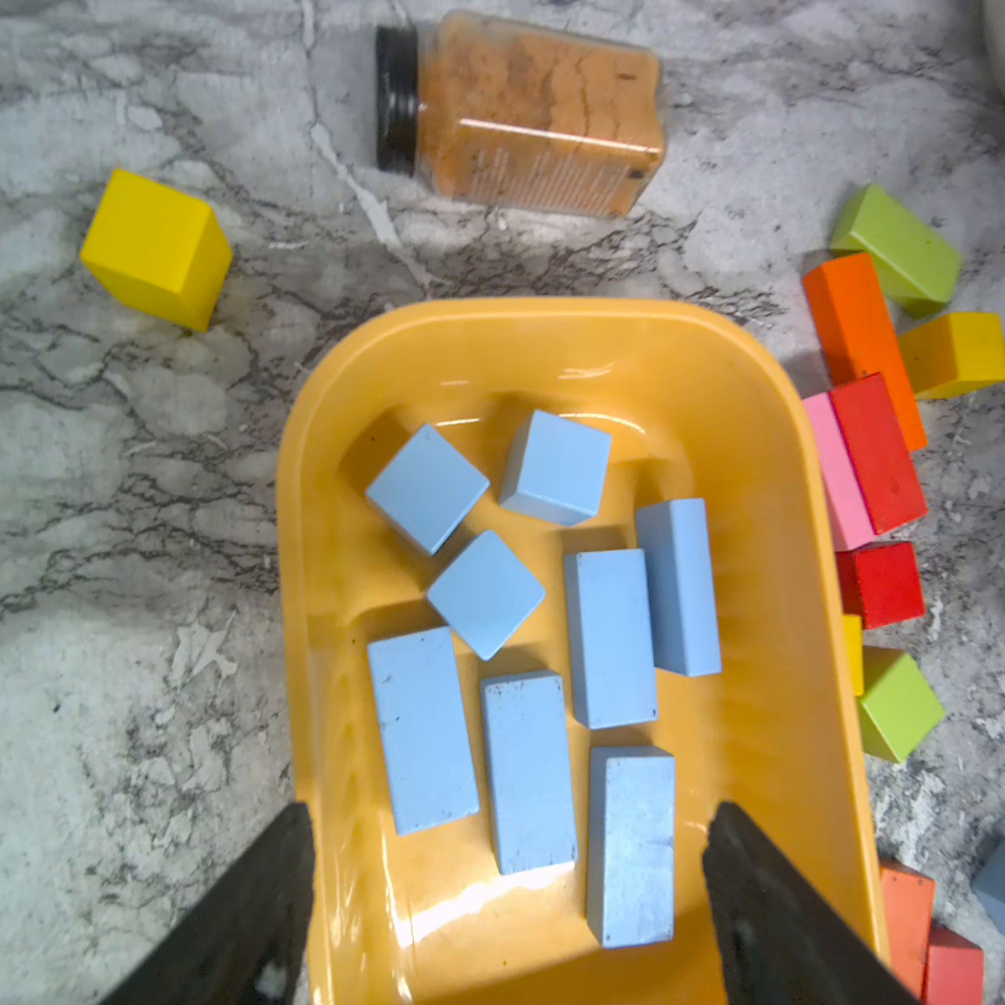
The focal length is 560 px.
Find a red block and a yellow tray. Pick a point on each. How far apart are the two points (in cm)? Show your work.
Red block: pixel (872, 434), depth ≈ 22.7 cm
Yellow tray: pixel (425, 926), depth ≈ 19.5 cm
Gap across the image ≈ 24.1 cm
Depth gap = 22.7 - 19.5 = 3.2 cm
Total distance = √(gap across the image² + depth gap²) = √(24.1² + 3.2²) = 24.3 cm
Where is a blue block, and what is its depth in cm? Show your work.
Location: (525, 717)
Edge pixels: (487, 776), (570, 768)
Apparent span = √((570 - 487)² + (776 - 768)²) = 83 px
Real span ≈ 2.9 cm
Depth = focal length · real span / apparent span = 560 · 2.9 / 83 = 19.6 cm
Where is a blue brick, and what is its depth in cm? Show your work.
Location: (425, 748)
Edge pixels: (382, 737), (467, 724)
Apparent span = √((467 - 382)² + (737 - 724)²) = 86 px
Real span ≈ 2.8 cm
Depth = focal length · real span / apparent span = 560 · 2.8 / 86 = 18.2 cm
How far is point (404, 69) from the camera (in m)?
0.182
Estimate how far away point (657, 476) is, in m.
0.232
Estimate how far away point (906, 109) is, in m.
0.288
